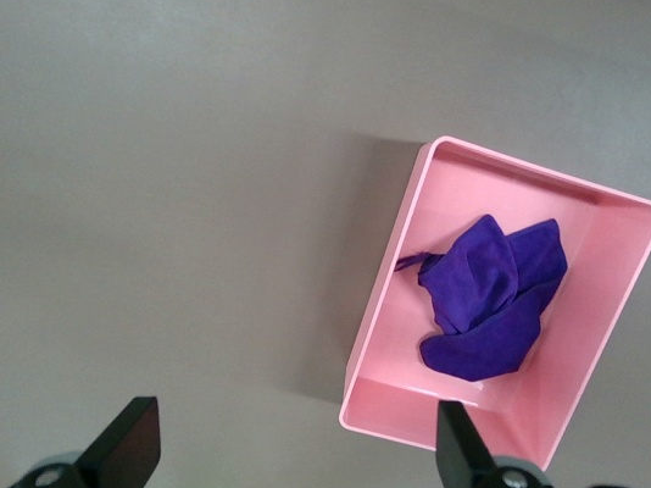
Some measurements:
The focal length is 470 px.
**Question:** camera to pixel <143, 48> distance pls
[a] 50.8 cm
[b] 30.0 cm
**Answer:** [a]

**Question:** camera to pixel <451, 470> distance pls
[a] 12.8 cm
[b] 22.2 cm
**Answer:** [a]

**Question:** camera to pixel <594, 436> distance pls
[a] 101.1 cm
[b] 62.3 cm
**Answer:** [b]

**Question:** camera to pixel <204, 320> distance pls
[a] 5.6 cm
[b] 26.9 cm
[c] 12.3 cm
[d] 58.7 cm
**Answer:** [d]

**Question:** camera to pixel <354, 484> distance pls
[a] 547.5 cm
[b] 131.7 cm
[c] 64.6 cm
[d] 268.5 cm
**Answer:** [c]

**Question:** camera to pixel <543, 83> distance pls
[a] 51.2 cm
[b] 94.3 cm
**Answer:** [a]

